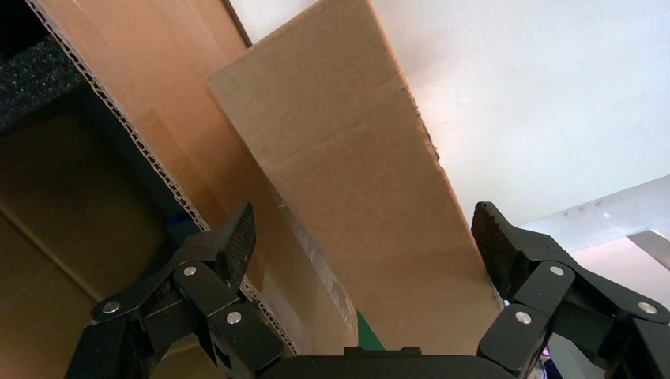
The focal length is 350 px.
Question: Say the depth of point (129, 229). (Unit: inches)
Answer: 18.5 inches

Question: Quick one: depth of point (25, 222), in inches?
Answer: 14.4 inches

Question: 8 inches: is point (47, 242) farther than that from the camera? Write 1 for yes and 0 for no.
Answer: 1

